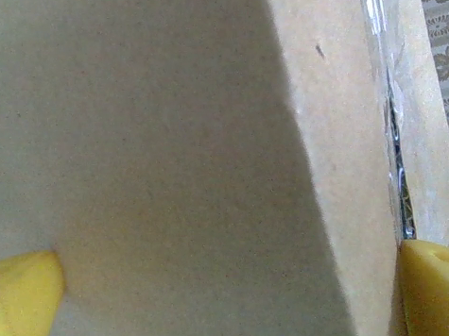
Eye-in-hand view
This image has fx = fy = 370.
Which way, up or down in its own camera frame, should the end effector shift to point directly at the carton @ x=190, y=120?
Move the hand up.
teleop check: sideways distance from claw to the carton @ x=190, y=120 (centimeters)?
Just about 0.5 cm left.
